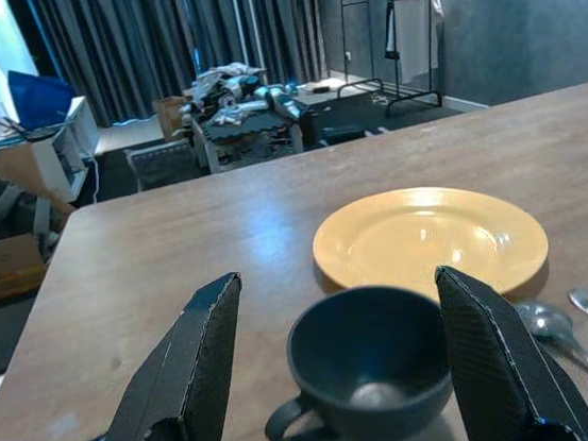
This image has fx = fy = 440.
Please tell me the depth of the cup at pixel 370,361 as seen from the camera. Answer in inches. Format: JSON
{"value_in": 10.1}
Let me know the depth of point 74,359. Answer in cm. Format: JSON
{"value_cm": 34.0}
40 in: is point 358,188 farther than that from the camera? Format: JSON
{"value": false}
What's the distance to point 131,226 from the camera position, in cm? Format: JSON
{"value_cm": 55.1}
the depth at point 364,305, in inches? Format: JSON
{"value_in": 10.0}
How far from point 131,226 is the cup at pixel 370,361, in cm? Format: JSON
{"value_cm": 39.6}
